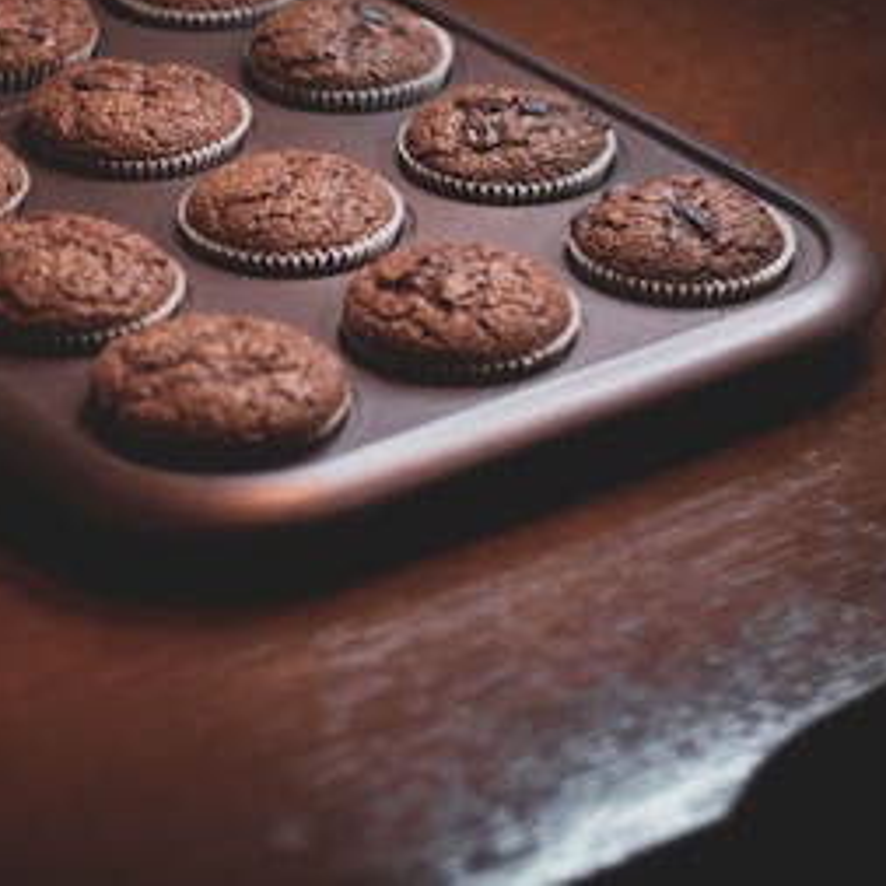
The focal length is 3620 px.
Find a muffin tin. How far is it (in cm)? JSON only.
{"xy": [383, 411], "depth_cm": 101.8}
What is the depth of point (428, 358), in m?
1.03
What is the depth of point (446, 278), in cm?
105.1
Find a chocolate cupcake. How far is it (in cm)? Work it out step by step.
Position in the image: (218, 390)
Opposite edges: (92, 386), (351, 393)
Apparent span = sqrt((351 - 92)**2 + (393 - 386)**2) = 259 px
Real span ~ 7.2 cm
Depth = focal length * real span / apparent span = 3620 * 7.2 / 259 = 100.6 cm
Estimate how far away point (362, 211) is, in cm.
110.6
